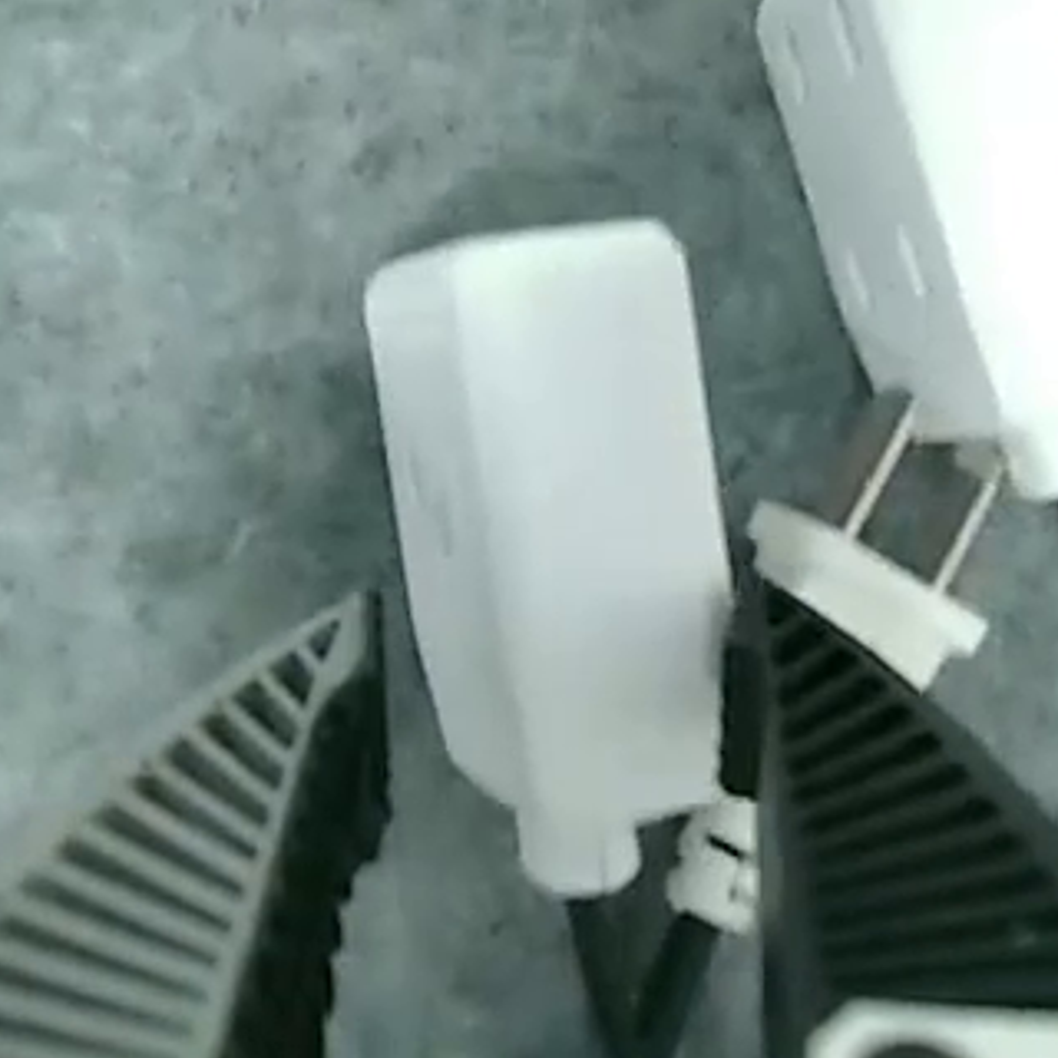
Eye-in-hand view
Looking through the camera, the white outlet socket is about 4.7 inches away.
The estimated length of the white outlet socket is 2.2 inches.
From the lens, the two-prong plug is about 5.6 inches away.
